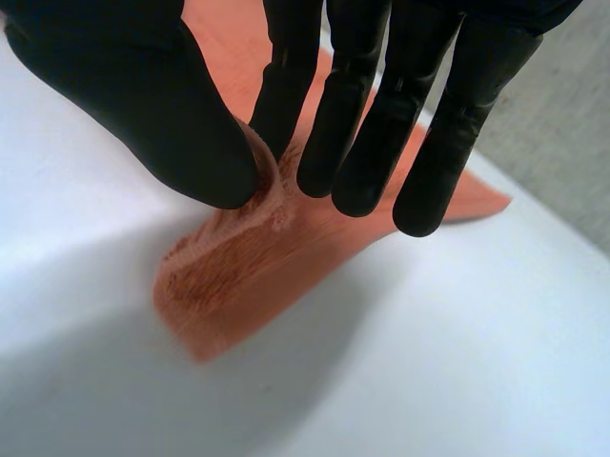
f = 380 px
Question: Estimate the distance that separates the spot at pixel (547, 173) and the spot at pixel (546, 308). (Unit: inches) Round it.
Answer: 9 inches

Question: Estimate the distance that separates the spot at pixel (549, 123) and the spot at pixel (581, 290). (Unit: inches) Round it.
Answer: 9 inches

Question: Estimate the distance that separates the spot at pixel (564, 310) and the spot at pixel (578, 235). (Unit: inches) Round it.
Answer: 7 inches

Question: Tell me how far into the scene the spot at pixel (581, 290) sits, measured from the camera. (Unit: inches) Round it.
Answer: 17 inches

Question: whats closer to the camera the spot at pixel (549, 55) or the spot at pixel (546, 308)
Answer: the spot at pixel (546, 308)

